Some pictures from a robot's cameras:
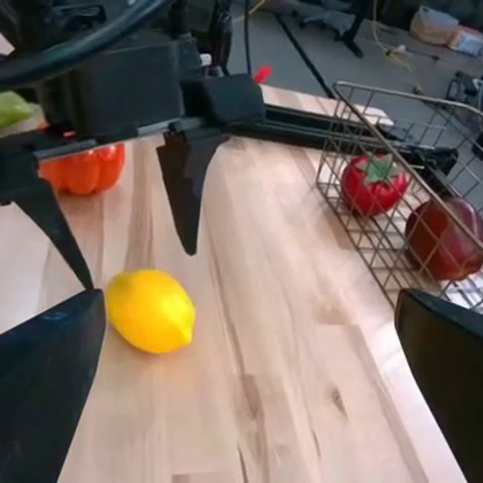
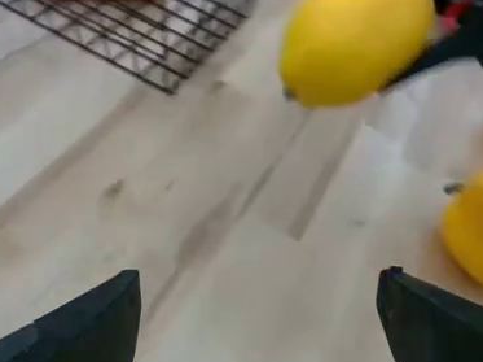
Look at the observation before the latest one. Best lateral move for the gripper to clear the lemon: right.
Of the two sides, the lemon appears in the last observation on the right.
